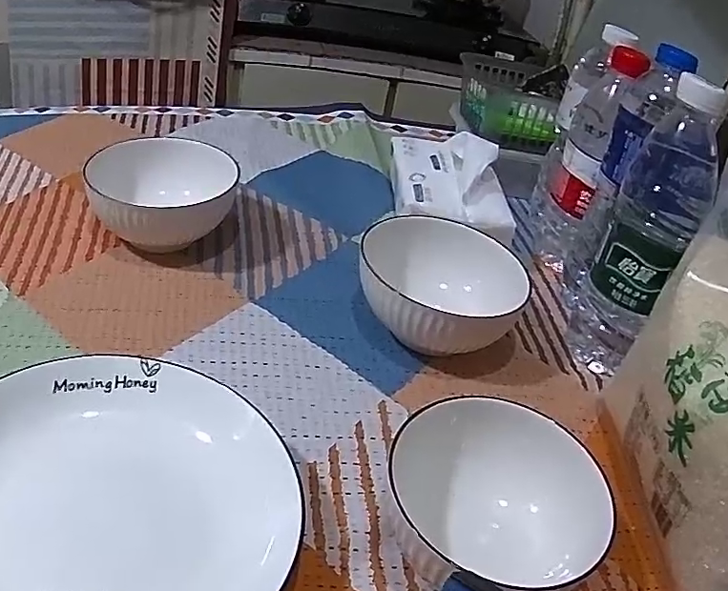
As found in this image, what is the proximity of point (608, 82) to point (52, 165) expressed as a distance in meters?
0.508

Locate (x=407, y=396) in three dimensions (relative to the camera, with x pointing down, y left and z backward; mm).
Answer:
(65, -29, -466)

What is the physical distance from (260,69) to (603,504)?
1.332 meters

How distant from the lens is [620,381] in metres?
0.457

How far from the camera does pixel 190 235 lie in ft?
1.700

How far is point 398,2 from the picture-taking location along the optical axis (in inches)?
65.84

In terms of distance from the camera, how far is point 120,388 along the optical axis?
39.1 cm

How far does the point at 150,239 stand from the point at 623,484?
374mm

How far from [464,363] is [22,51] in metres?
1.271

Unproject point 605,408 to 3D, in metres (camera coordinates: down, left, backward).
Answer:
(0.072, -0.171, -0.477)

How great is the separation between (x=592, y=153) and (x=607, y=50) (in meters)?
0.113

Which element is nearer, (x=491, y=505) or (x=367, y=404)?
(x=491, y=505)

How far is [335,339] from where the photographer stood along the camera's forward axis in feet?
1.634

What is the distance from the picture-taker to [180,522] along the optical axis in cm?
34.0

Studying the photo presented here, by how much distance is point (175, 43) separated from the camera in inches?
55.39

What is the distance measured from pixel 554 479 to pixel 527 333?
0.191 metres

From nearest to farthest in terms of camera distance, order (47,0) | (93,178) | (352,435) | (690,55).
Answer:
(352,435), (690,55), (93,178), (47,0)

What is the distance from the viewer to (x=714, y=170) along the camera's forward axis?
443mm

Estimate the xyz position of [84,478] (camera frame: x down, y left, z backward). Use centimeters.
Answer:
(9.6, 14.8, -34.9)

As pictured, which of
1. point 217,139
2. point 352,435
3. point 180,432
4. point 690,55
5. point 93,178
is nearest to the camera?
point 180,432

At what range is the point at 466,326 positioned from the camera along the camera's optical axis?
452mm

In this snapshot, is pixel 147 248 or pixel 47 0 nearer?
pixel 147 248

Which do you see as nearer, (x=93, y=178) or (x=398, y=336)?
(x=398, y=336)
